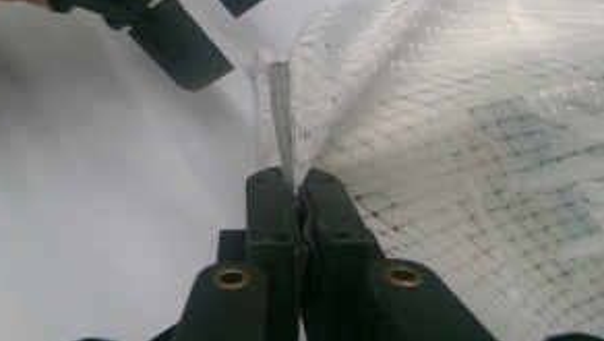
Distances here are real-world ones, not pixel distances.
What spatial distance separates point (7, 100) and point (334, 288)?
0.818 feet

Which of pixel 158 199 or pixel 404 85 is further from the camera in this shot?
pixel 158 199

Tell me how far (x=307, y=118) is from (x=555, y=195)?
0.445ft

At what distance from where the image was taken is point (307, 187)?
104 millimetres

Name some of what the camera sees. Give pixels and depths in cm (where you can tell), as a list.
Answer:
- white mesh laundry bag (526, 135)
- grey zipper (282, 118): 12.2 cm

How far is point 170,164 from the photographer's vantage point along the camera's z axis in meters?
0.238

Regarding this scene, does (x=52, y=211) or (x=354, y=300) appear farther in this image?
(x=52, y=211)

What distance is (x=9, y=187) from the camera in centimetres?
21.6

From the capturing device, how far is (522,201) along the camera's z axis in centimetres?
20.7

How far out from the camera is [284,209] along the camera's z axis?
0.091m

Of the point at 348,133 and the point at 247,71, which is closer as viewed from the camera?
the point at 348,133

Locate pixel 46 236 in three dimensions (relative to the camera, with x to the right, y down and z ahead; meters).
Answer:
(-0.124, 0.032, 0.205)

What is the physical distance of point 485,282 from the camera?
0.664 feet

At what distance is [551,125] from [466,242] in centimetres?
6.0

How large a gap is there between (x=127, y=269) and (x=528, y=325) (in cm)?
17.8

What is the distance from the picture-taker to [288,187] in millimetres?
108

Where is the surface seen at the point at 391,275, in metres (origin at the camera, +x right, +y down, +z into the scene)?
(0.014, 0.017, 0.073)

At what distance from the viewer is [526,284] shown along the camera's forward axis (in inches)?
8.15
